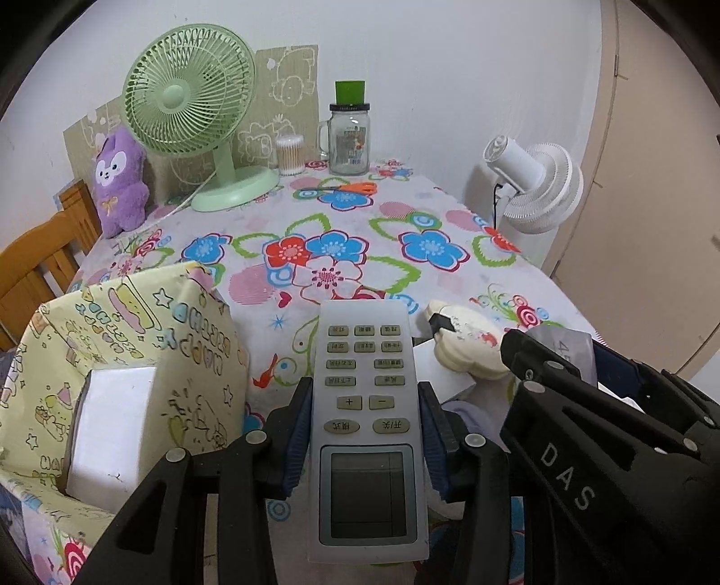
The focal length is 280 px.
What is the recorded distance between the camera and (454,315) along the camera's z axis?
0.207 meters

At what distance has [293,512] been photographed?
132mm

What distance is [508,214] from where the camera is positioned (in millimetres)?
641

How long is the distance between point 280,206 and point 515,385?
383 millimetres

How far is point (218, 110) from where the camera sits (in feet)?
0.839

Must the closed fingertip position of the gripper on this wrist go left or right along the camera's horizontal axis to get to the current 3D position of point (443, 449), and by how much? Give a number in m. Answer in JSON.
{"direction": "right", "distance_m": 0.024}

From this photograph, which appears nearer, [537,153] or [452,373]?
[452,373]

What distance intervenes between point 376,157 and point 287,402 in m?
0.581

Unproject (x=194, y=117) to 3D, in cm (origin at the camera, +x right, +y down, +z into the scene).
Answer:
(-22.3, -26.2, 24.7)

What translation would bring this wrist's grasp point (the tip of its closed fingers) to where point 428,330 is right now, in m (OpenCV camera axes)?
(0.056, -0.022, 0.098)

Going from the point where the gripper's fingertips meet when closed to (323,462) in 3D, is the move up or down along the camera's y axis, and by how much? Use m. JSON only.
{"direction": "down", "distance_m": 0.019}

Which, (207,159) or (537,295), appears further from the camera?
(207,159)

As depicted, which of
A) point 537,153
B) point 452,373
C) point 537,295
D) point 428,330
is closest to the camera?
point 452,373

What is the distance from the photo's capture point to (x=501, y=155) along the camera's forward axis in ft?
1.699

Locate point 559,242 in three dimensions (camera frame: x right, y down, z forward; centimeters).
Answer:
(91.5, -33.5, 101.3)

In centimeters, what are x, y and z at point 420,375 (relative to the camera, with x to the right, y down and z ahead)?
(3.7, 4.0, 17.2)

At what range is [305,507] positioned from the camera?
0.135 meters

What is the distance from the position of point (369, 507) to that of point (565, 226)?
1346 millimetres

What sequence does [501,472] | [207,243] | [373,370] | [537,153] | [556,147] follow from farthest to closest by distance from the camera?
[537,153]
[556,147]
[207,243]
[373,370]
[501,472]

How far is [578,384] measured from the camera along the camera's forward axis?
0.221ft

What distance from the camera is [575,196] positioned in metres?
0.482

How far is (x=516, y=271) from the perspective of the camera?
0.946 ft

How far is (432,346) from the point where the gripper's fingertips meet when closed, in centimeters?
7.5

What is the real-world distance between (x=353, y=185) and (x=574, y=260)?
110.7 centimetres

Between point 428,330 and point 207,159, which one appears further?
point 207,159

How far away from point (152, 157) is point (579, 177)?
0.997 meters

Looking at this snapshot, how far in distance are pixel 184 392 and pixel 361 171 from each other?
48.3 cm
